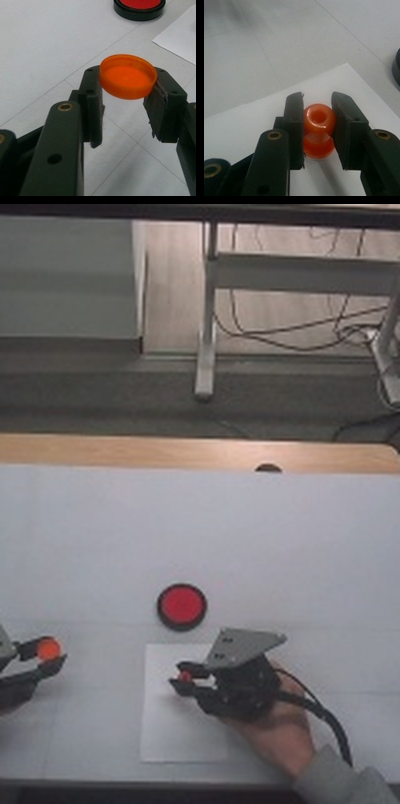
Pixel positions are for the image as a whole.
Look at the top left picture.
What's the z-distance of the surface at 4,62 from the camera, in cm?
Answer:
Maybe 19.1cm.
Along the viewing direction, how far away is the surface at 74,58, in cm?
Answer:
The surface at 74,58 sits about 19.1cm away.
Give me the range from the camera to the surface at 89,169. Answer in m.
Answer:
The depth is 0.129m.
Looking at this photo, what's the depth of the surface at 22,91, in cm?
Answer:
The surface at 22,91 sits about 16.9cm away.
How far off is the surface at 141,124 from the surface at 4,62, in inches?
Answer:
I get 6.0in.
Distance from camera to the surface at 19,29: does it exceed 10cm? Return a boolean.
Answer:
True
